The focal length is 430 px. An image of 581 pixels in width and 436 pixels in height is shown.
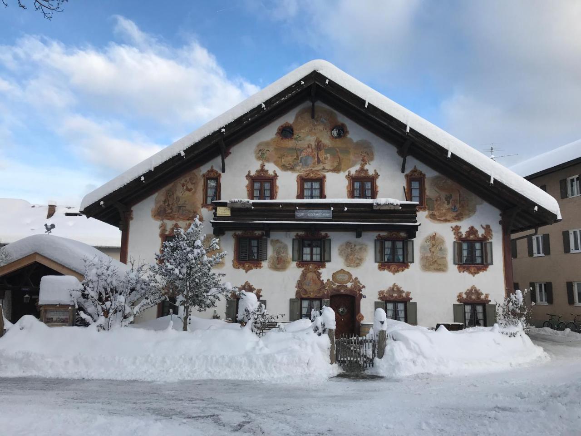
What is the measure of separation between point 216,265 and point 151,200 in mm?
4154

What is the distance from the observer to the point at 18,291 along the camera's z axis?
58.1ft

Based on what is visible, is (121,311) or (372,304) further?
(372,304)

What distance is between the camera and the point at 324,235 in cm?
1889

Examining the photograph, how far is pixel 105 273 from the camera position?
13.8 meters

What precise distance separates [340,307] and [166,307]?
7545mm

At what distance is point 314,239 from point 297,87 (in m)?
6.60

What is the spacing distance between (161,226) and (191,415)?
12290 millimetres

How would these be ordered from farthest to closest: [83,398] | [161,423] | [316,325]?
[316,325], [83,398], [161,423]

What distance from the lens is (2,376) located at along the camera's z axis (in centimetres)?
1134

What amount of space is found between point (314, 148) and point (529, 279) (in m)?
18.3

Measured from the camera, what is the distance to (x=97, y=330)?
13.4 meters

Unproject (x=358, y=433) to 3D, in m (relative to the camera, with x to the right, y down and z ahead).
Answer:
(1.09, 3.46, 6.95)

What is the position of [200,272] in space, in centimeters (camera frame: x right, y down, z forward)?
(-291, 175, 1401)

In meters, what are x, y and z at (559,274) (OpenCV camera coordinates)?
(16.11, 3.41, 25.95)

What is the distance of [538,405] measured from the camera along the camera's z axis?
7852 mm

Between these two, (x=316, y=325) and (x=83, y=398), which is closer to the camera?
(x=83, y=398)

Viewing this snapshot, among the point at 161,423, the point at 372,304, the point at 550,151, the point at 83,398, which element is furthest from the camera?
the point at 550,151

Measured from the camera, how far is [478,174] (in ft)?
57.9

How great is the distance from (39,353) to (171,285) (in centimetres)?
450

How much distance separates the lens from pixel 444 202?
1891cm

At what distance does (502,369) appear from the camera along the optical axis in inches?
514
